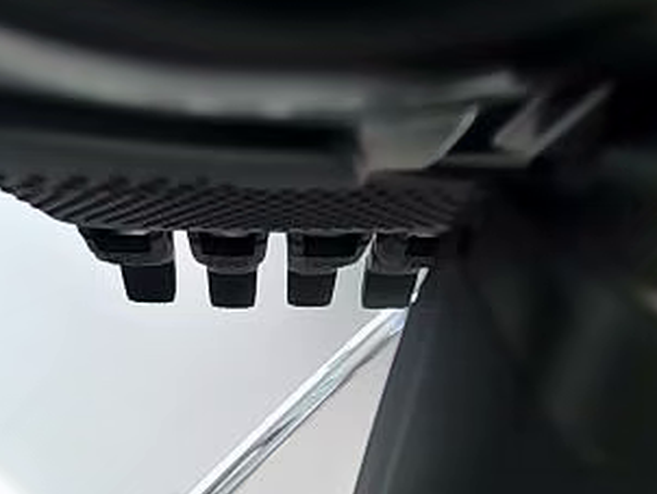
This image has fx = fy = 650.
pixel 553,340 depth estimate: 54 millimeters
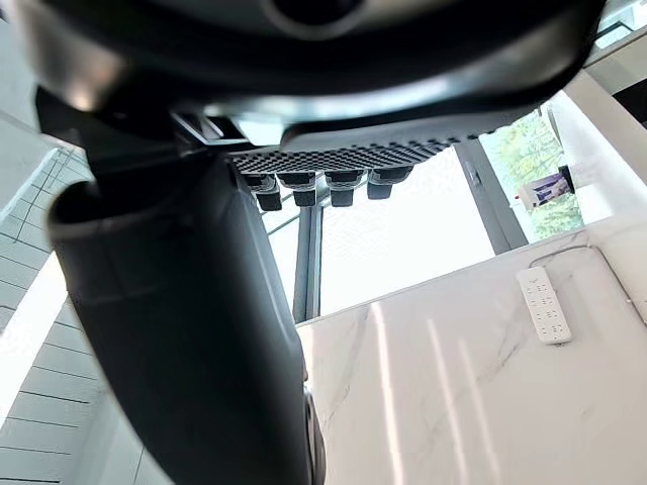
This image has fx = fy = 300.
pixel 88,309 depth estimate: 46 millimeters
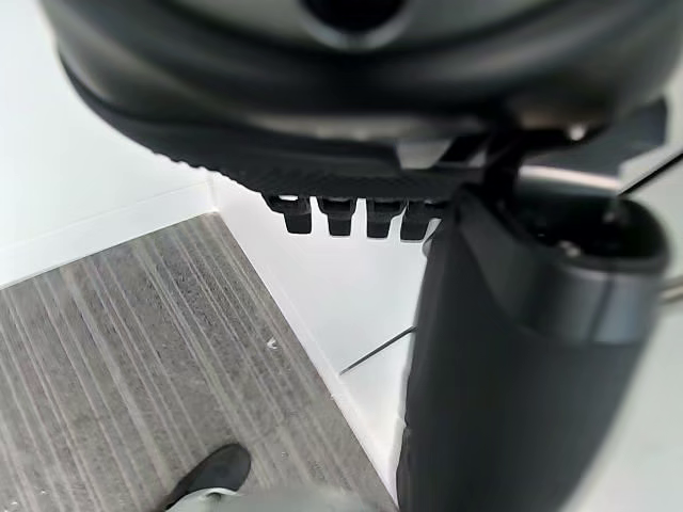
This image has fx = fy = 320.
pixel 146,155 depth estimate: 472 millimeters
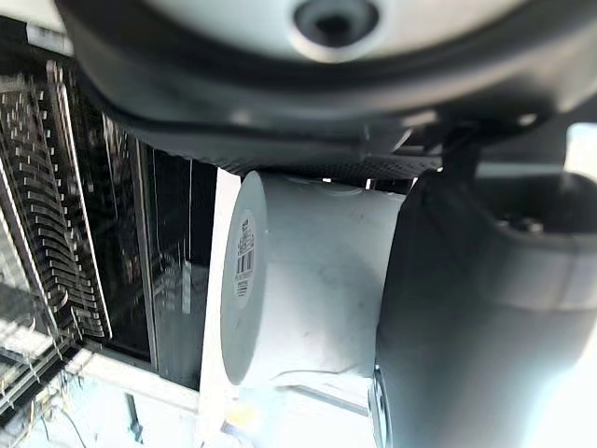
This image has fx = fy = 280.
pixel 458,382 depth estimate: 50 millimeters
